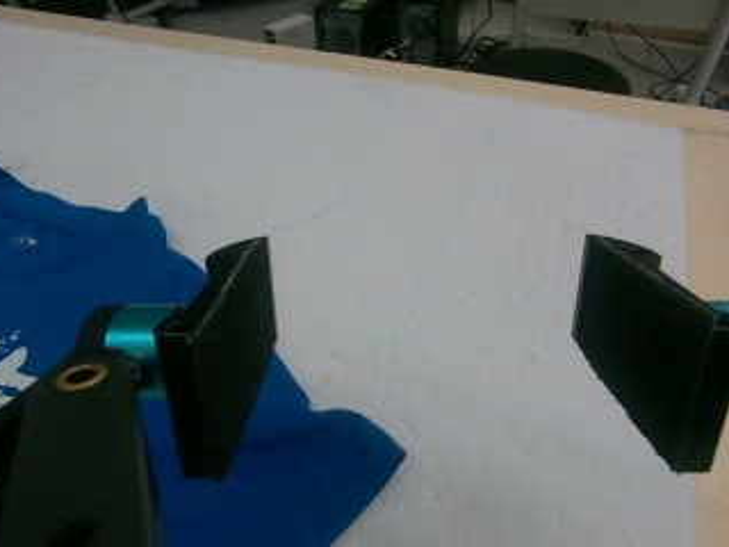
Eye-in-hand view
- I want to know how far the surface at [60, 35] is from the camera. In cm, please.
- Maybe 52.2cm.
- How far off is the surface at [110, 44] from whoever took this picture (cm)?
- I'd say 49.6cm.
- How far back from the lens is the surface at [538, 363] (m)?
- Close to 0.215m.
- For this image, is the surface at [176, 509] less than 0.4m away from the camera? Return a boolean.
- true
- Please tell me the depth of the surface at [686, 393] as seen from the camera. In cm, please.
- That's 7.2cm.
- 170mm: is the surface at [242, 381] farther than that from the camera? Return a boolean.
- false
